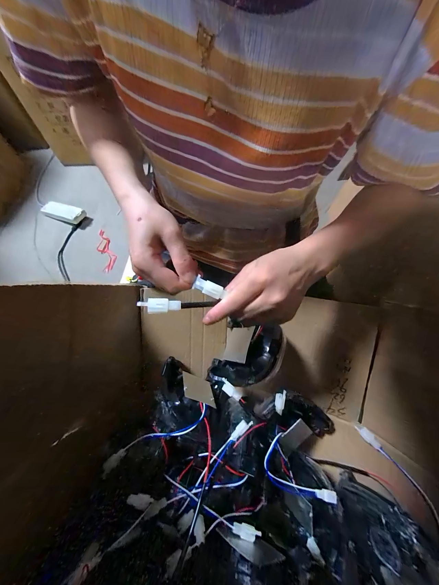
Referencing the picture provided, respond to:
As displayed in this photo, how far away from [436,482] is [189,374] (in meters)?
0.40

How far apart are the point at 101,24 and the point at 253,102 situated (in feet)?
0.41

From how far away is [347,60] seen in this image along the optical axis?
0.456ft

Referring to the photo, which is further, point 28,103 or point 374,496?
point 28,103

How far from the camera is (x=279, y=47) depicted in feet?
0.47

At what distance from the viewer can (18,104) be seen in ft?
3.48

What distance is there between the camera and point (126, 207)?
0.667ft

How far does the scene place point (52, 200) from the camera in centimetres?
103.4

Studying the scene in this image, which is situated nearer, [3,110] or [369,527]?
[369,527]

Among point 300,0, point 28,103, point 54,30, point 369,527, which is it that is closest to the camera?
point 300,0

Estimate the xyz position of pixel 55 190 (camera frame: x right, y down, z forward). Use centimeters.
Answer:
(-85.3, -53.3, 111.4)

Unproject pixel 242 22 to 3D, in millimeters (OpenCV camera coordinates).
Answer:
(15, -176, 139)

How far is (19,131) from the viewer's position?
3.365ft

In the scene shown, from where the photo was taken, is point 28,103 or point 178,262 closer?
point 178,262

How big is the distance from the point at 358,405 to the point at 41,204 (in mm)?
1411

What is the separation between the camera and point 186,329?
425 millimetres

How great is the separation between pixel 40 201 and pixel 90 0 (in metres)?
1.19

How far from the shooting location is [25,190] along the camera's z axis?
98.0 centimetres

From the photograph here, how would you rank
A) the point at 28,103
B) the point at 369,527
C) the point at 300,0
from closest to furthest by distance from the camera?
the point at 300,0 → the point at 369,527 → the point at 28,103

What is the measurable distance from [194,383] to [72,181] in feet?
4.27

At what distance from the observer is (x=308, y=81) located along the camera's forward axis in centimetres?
15.0

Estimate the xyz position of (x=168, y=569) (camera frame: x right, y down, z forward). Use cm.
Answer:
(-5.9, 32.1, 24.8)

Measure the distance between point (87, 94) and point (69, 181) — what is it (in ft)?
3.99
